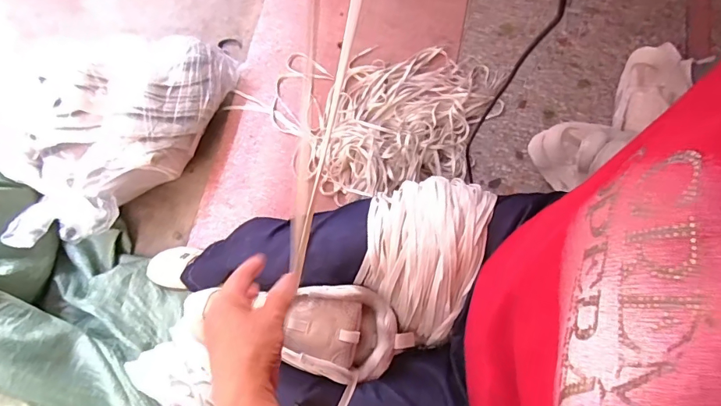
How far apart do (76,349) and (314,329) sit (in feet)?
2.056

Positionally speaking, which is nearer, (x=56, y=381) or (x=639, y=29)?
(x=56, y=381)

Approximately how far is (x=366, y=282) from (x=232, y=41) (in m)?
0.863

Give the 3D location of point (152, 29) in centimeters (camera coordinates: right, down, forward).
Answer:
(-52.4, -43.7, 109.3)

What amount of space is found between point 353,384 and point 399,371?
53 millimetres

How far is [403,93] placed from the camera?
3.282ft

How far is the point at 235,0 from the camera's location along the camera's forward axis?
115.9 cm

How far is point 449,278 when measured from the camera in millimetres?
439

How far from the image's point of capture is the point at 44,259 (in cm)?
86.9

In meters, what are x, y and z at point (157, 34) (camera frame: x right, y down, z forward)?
(-0.515, -0.426, 1.099)

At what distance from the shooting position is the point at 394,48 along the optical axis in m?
1.062

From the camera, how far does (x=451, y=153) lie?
955mm

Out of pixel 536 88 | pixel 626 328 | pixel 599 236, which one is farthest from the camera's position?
pixel 536 88

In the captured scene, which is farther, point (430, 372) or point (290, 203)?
point (290, 203)

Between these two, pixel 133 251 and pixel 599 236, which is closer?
pixel 599 236

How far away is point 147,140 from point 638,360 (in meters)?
0.858

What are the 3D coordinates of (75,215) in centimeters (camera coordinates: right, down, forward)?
(-53.8, 2.4, 81.8)

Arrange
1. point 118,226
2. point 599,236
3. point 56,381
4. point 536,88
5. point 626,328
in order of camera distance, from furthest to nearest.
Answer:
point 536,88 > point 118,226 > point 56,381 > point 599,236 > point 626,328

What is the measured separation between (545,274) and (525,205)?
197 millimetres

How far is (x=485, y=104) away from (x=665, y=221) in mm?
867

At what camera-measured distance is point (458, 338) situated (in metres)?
0.457

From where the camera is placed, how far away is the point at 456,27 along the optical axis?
3.545 ft

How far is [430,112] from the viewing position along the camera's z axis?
0.971 metres
